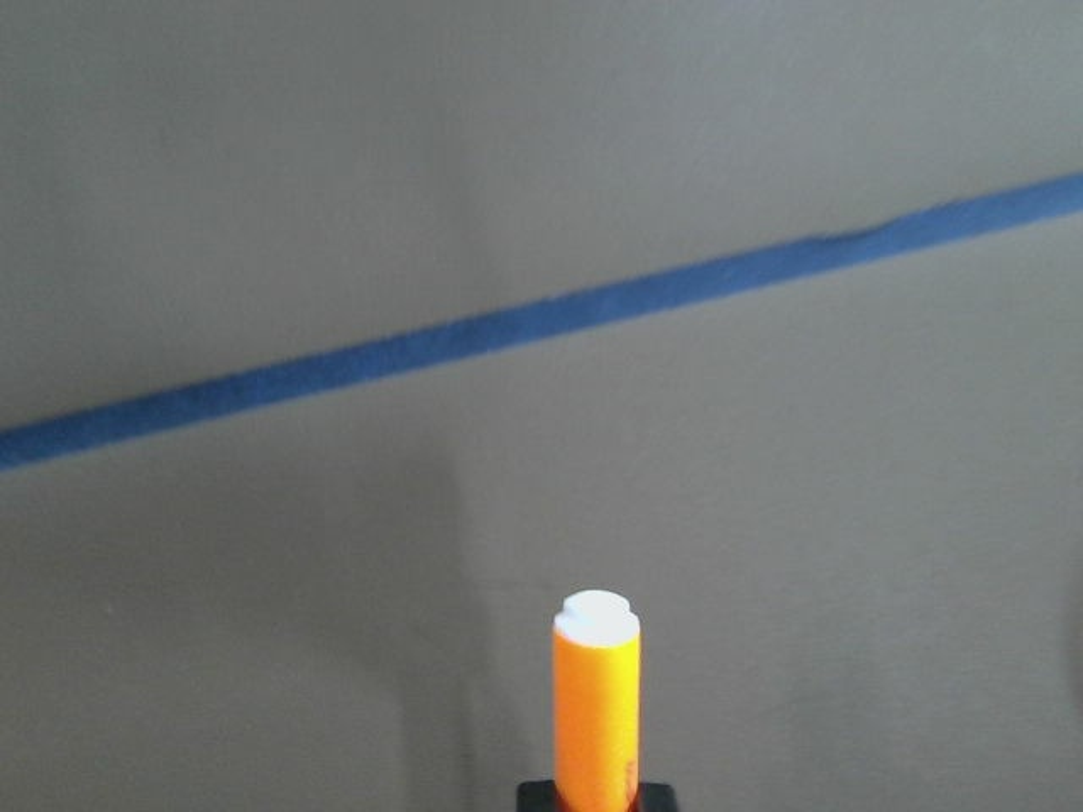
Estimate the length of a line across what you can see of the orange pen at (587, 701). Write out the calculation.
Real size ≈ 1.6 cm
Opposite edges: (554, 701), (638, 701)
Size in pixels = 638 - 554 = 84 px
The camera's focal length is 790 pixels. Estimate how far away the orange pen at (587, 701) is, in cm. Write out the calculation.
Depth = focal length * real size / size in pixels = 790 * 1.6 / 84 = 15.0 cm
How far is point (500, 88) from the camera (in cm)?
20.2
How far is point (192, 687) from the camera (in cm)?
20.2
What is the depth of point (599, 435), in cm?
20.6
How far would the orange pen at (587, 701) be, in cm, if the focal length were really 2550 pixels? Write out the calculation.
Depth = focal length * real size / size in pixels = 2550 * 1.6 / 84 = 48.6 cm
